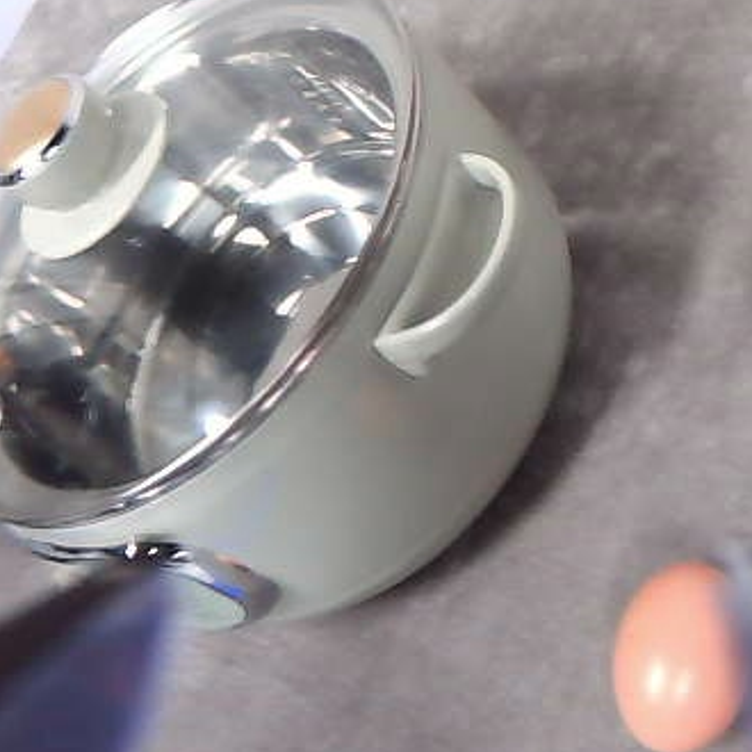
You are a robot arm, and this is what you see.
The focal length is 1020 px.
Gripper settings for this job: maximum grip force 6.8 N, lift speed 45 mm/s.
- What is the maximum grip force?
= 6.8 N
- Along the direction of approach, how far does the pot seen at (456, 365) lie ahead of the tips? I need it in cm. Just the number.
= 20.5
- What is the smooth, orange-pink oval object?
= It looks like an egg.
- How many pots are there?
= Just one.
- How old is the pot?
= I can't tell the pot's age from a photo.
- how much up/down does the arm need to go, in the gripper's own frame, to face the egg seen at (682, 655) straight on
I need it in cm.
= down by 12.4
